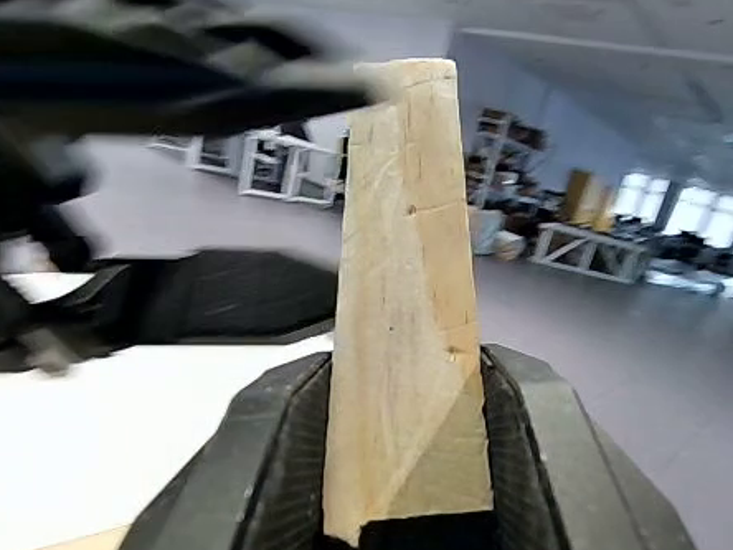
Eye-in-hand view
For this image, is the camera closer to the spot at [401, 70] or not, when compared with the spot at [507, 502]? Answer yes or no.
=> No.
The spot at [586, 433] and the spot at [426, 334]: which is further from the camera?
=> The spot at [426, 334].
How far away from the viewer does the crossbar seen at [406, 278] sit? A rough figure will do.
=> 96 millimeters.
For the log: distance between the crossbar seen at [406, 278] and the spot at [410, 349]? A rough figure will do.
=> 15 millimeters.
